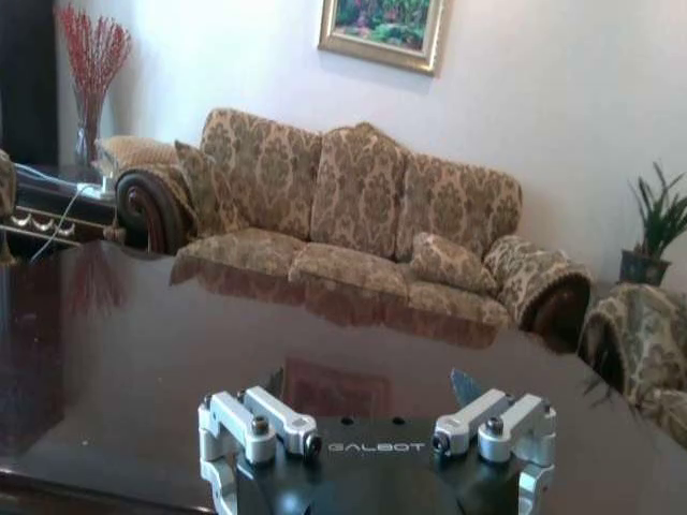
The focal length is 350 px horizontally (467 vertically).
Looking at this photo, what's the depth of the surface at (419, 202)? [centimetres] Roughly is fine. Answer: about 217 cm
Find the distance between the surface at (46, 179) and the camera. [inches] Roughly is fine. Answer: about 74 in
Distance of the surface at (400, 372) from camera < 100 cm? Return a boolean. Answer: true
